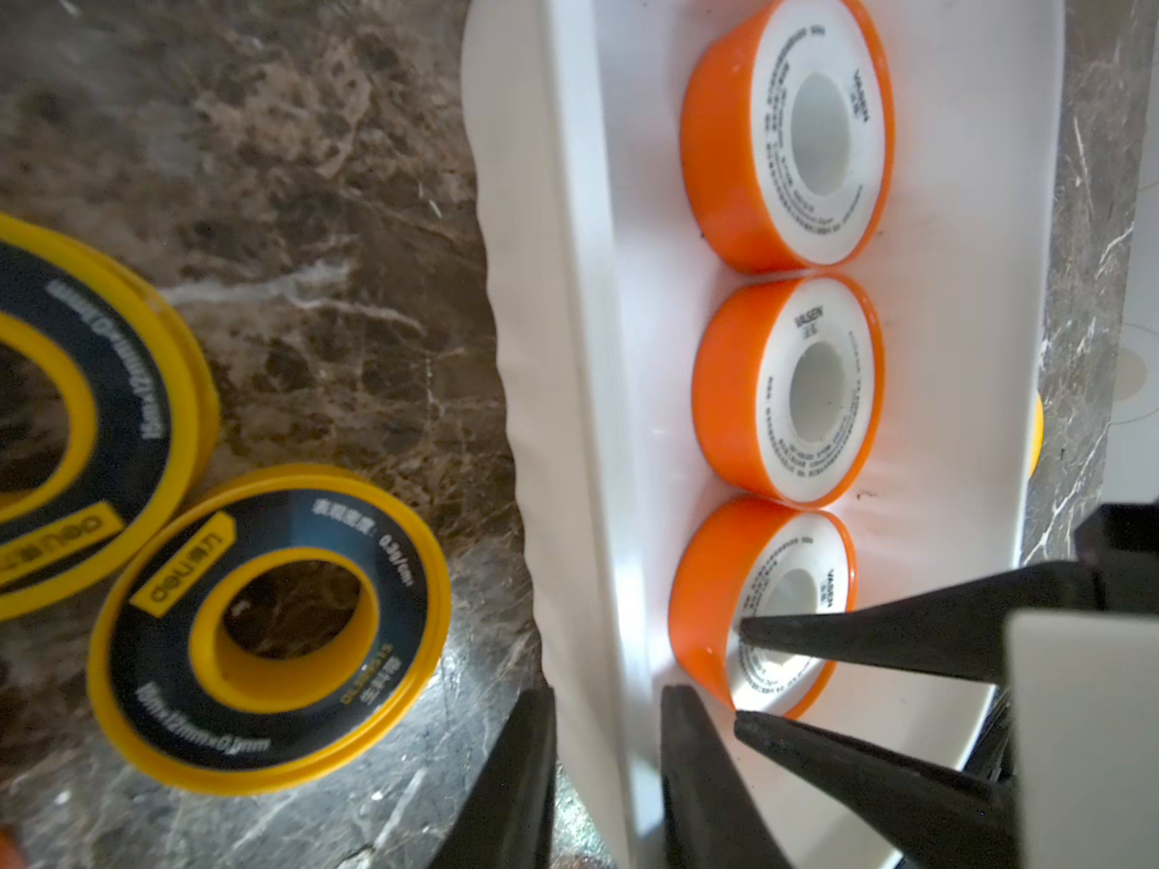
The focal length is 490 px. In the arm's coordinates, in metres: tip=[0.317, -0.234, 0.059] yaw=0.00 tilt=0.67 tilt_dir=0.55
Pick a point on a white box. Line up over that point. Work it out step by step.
White box: pixel (577, 301)
Where the gripper would land: (508, 607)
Offset right in the image ~ -0.017 m, after correcting for the viewing angle (in raw pixels, the point is right of the landing spot)
Offset up in the image ~ 0.071 m
Image right, in the arm's axes = (cos(yaw), sin(yaw)) = (cos(0.00), sin(0.00)) = (1.000, 0.000)
Image up, in the arm's axes = (-sin(yaw), cos(yaw)) = (0.000, 1.000)
Move = offset right * image right + offset up * image up = -0.017 * (1.000, 0.000) + 0.071 * (0.000, 1.000) = (-0.017, 0.071) m
Goal = tip + move = (0.317, -0.234) + (-0.017, 0.071) = (0.300, -0.163) m
Distance to move = sqrt((-0.017)**2 + 0.071**2) = 0.073 m
Lined up already (within 0.02 m)? 0.073 >= 0.02, so no
